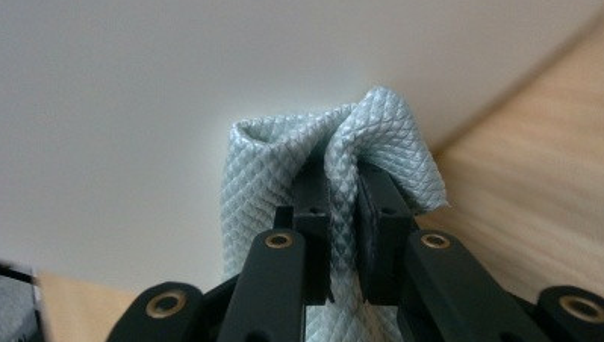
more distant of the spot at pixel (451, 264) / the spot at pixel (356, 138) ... spot at pixel (356, 138)
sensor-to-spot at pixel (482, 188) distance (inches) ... 5
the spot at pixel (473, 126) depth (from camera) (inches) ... 6
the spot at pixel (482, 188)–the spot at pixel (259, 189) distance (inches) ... 4
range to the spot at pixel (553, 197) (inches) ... 4
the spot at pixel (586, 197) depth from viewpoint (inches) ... 4
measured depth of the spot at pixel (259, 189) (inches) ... 4
